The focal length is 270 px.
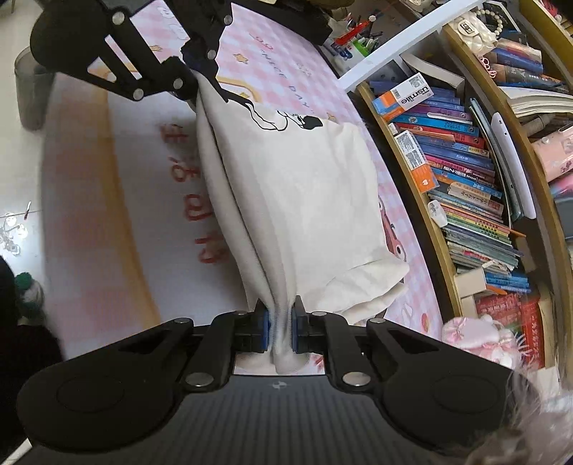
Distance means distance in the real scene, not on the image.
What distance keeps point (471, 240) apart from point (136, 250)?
65.1cm

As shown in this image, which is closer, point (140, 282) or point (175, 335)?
point (175, 335)

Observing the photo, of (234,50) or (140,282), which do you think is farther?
(234,50)

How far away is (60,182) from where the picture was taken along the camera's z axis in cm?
13.5

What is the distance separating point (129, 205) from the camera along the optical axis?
0.169 metres

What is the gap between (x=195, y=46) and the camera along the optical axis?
0.133 metres

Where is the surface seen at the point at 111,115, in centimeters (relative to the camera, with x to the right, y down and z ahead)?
(-14.0, -10.5, 17.7)

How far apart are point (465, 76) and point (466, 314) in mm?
596

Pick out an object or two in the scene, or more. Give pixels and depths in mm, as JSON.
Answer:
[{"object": "orange-white box", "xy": [403, 95], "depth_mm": 497}, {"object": "pink mat", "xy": [287, 97], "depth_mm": 373}]

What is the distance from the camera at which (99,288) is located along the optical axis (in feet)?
0.450

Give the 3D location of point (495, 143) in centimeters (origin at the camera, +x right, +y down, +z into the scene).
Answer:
(46.5, -20.5, 40.3)

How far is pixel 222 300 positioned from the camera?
194mm

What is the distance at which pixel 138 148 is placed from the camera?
18.7 cm

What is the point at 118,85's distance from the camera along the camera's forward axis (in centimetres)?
11.0

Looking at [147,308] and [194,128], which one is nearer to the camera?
[147,308]

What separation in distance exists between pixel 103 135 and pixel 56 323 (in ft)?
0.470

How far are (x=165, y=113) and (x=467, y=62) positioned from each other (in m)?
0.653

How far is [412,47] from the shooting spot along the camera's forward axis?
48.2cm
